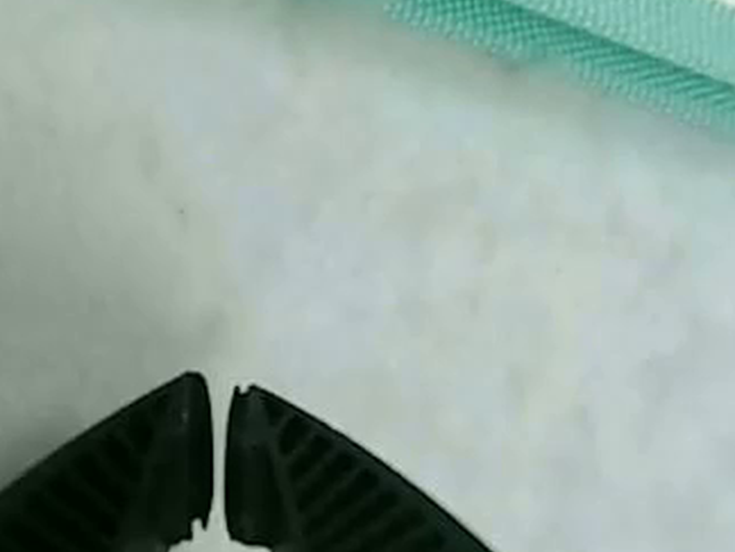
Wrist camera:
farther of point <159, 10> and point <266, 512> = Point <159, 10>
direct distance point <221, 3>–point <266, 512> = 8.7 centimetres
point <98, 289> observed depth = 16.3 centimetres
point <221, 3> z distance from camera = 16.8 centimetres
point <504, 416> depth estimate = 17.9 centimetres
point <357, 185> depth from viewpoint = 17.4 centimetres
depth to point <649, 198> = 18.8 centimetres
